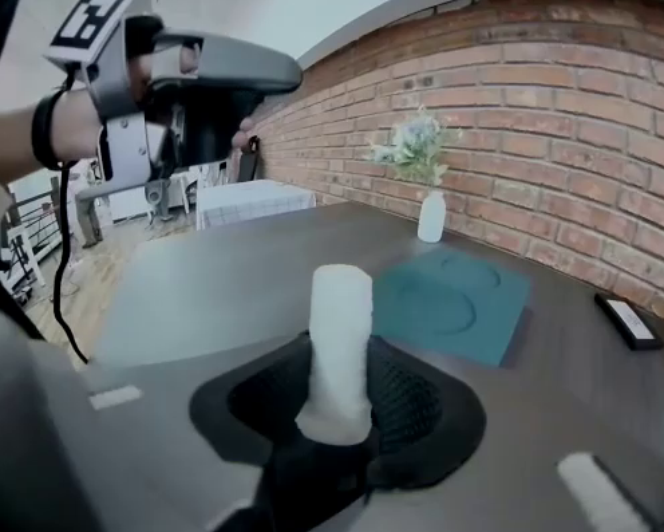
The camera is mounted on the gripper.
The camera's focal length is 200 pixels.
Estimate the camera's range to the surface at <512, 359>.
Options: 40.9cm | 4.9cm | 20.1cm | 9.9cm
-> 20.1cm
The surface at <320, 424> is how far from the camera?
Options: 16.6cm | 9.6cm
-> 9.6cm
I want the one farther from the camera, the surface at <450, 140> or the surface at <252, 66>.
Options: the surface at <450, 140> | the surface at <252, 66>
-> the surface at <450, 140>
Which has the larger distance to the camera, the surface at <265, 146> or the surface at <200, 341>?
Options: the surface at <200, 341> | the surface at <265, 146>
-> the surface at <265, 146>
How far off is the surface at <495, 306> from whoever took this picture?
Options: 36.9cm | 17.5cm
-> 17.5cm
What is the direct line distance between the surface at <450, 140> and the surface at <200, 341>?
Options: 9.3cm | 67.7cm | 18.1cm | 35.0cm
-> 67.7cm
how far is the surface at <512, 359> from the surface at <252, 66> in real life
Options: 15.8cm | 25.0cm | 39.6cm
-> 39.6cm
